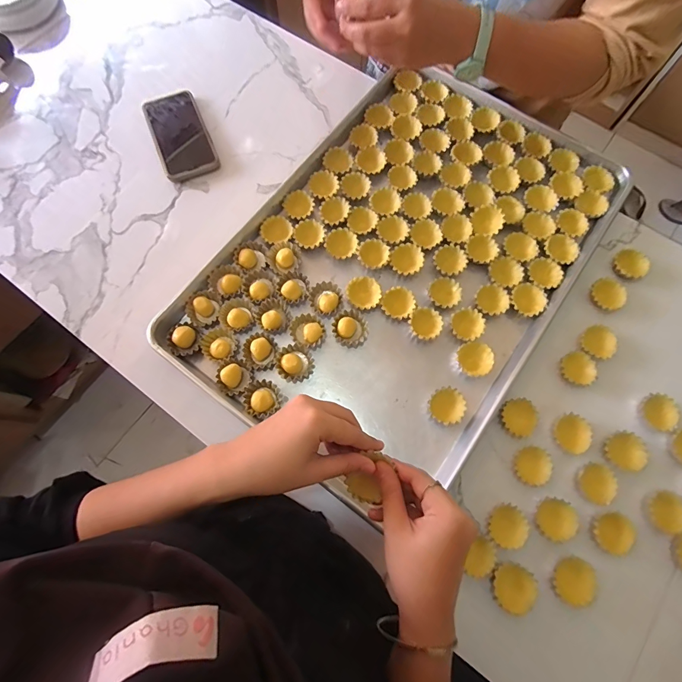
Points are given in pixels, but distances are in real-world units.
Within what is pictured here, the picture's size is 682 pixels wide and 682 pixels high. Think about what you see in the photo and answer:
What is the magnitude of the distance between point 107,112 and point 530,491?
2.682ft

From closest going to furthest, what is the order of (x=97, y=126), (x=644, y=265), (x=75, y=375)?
(x=644, y=265) → (x=97, y=126) → (x=75, y=375)

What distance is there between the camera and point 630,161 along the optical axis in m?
1.543

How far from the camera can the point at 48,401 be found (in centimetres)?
117.8

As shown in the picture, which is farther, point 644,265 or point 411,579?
point 644,265

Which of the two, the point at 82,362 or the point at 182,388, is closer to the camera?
the point at 182,388

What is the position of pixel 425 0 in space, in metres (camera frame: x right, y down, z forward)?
(0.083, -0.333, 0.357)

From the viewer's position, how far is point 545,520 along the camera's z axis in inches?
15.88

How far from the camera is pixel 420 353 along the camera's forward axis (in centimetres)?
47.7

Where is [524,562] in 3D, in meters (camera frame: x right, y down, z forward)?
(0.198, 0.239, 0.394)

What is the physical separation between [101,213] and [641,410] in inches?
30.25

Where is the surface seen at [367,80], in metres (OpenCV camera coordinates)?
(0.046, -0.451, 0.631)

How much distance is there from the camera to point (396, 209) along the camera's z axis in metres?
0.516

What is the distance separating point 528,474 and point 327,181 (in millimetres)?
463

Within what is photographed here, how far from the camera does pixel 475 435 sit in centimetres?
41.7

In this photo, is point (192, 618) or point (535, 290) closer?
point (192, 618)

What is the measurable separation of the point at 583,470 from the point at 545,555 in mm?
104

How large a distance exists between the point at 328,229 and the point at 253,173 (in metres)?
0.158

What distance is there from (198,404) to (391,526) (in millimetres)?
380

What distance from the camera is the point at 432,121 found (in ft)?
1.833

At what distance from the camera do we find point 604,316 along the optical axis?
0.484m

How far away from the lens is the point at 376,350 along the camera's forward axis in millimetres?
478

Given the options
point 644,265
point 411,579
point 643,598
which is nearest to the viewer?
point 411,579
